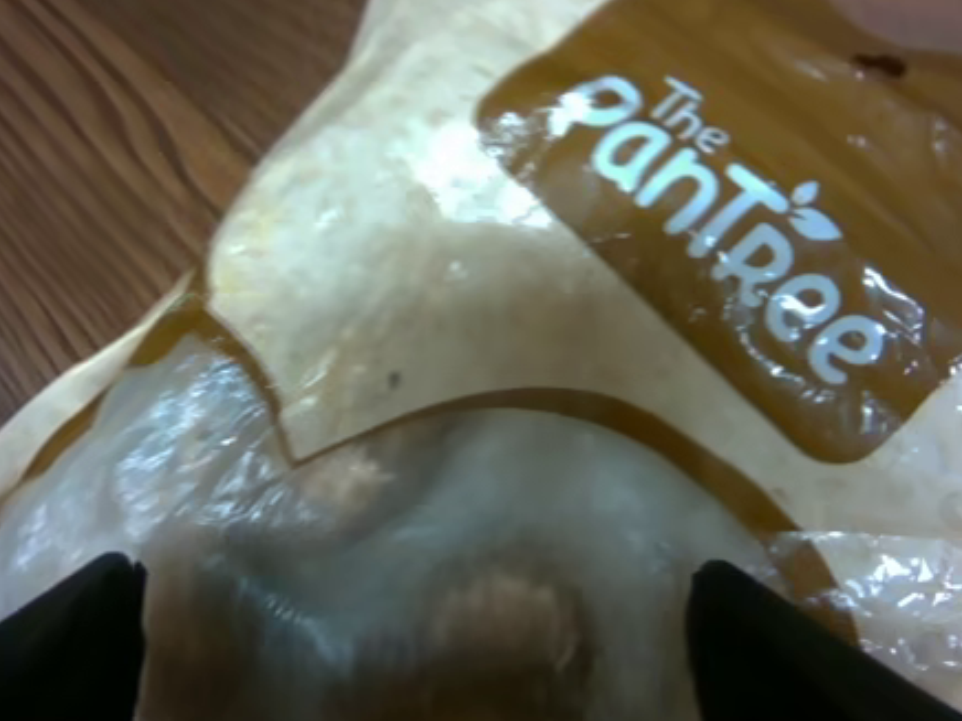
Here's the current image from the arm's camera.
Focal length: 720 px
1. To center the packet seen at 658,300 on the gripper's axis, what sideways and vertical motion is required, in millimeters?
Move the gripper 31 millimeters to the right and 34 millimeters up.
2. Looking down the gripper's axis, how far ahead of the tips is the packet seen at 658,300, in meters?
0.02 meters.
